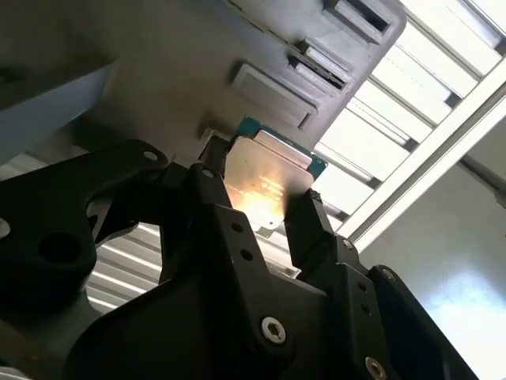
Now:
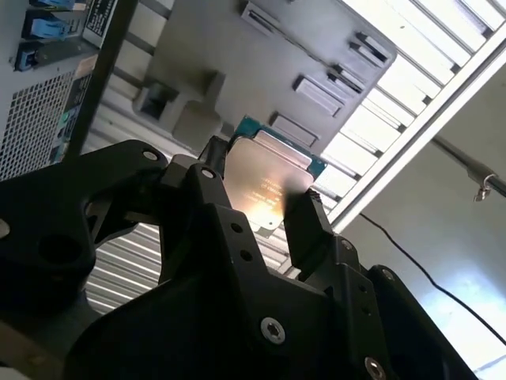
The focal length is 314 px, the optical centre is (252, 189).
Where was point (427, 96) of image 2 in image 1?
[453, 95]
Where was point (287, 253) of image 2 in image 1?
hidden
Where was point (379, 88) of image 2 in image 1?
[377, 83]
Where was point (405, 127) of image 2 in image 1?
[417, 144]
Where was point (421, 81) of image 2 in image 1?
[444, 67]
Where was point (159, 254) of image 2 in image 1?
hidden
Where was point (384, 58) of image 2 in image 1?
[384, 26]
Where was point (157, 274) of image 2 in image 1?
hidden
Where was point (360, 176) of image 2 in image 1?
[348, 214]
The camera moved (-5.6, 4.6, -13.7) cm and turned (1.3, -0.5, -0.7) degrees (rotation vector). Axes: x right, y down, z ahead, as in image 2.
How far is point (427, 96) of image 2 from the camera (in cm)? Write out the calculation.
Match in image 1: (453, 95)
Lens distortion: small
Corrected for the turn = (453, 95) rotated by (-1.3, 0.5, 0.7) degrees = (457, 105)
Parallax in x = 457 - 427 = 30 px
Pixels from centre = 457 - 252 = 205 px
Depth = (focal length * move right - pixels from centre * move ahead) / parallax = (314 * (-5.6) - 205 * (-13.7)) / 30 = (-1758.4 - (-2808.5)) / 30 = 1050.1 / 30 = 35.0 cm
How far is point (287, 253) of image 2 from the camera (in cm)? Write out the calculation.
Match in image 1: hidden, so can't triangulate
Estimated depth: about 47.8 cm
